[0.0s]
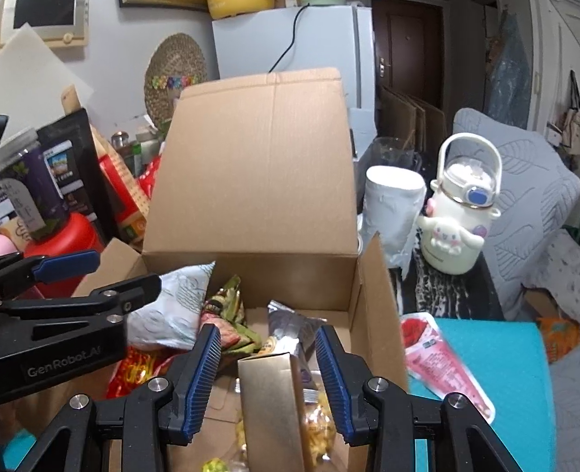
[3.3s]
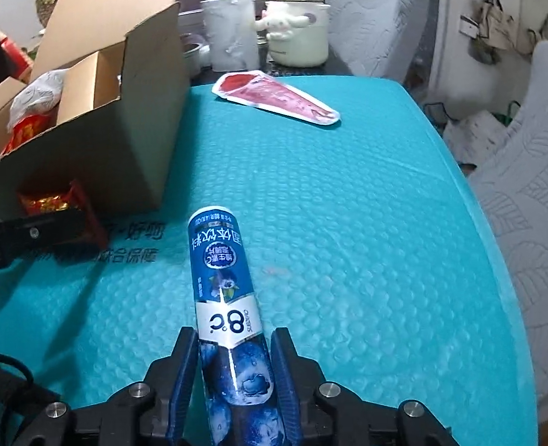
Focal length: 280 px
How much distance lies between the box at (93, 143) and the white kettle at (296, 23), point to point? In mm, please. 334 millimetres
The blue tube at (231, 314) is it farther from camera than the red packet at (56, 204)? No
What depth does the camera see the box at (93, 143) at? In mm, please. 135 millimetres
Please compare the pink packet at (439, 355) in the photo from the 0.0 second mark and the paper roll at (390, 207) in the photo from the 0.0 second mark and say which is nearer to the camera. The pink packet
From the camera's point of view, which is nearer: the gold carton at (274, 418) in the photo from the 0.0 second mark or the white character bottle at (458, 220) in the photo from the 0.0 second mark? The gold carton
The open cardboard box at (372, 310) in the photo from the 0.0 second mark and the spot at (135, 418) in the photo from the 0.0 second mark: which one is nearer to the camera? The spot at (135, 418) in the photo from the 0.0 second mark
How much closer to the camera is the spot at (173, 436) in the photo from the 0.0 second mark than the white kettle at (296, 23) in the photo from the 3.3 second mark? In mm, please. 271 millimetres
